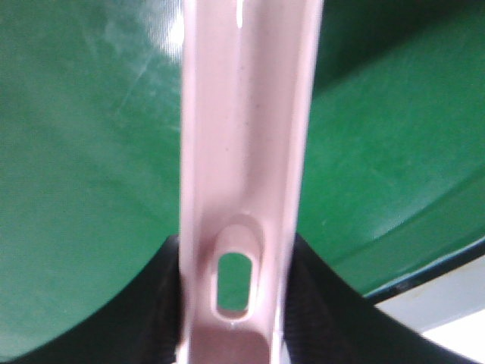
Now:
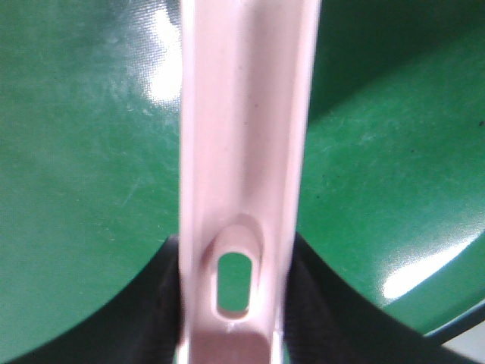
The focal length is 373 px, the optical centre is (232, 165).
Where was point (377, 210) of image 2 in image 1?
[420, 97]
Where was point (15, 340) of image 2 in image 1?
[18, 248]
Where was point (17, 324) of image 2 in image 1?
[20, 228]
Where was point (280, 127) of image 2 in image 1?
moved
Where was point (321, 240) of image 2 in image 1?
[352, 135]
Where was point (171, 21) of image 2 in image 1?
out of view
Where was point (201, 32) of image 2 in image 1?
moved
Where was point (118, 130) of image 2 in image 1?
out of view
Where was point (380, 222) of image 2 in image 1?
[422, 113]
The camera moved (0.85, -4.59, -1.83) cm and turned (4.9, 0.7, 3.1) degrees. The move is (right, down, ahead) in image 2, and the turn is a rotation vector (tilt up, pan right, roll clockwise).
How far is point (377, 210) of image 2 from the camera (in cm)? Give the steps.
In image 1: (420, 97)
Lens distortion: small
Without the rotation = (420, 97) rotated by (-4.9, -0.7, -3.1) degrees = (409, 120)
Disparity in y = 120 - 210 = -90 px
Pixels from centre = 120 - 165 = -45 px
Depth = (focal length × move down - pixels from centre × move ahead) / disparity = (373 × (-4.59) - (-45) × (-1.83)) / (-90) = (-1712.07 - 82.35) / (-90) = -1794.42 / (-90) = 19.9 cm
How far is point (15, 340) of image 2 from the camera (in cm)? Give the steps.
In image 1: (18, 248)
Lens distortion: small
Without the rotation = (18, 248) rotated by (-4.9, -0.7, -3.1) degrees = (12, 295)
Disparity in y = 295 - 340 = -45 px
Pixels from centre = 295 - 165 = 130 px
Depth = (focal length × move down - pixels from centre × move ahead) / disparity = (373 × (-4.59) - 130 × (-1.83)) / (-45) = (-1712.07 - (-237.9)) / (-45) = -1474.17 / (-45) = 32.8 cm
